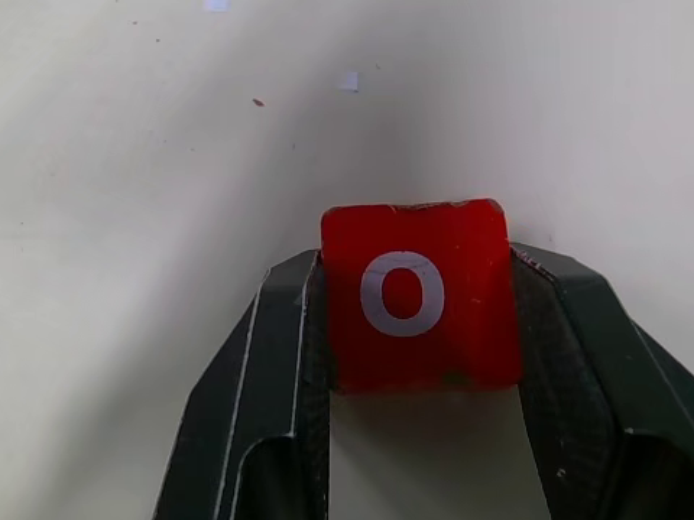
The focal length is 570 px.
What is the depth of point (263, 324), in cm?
7.4
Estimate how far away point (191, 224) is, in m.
0.109
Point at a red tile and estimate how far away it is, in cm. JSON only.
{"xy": [420, 293], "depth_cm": 9.3}
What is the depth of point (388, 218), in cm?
9.8
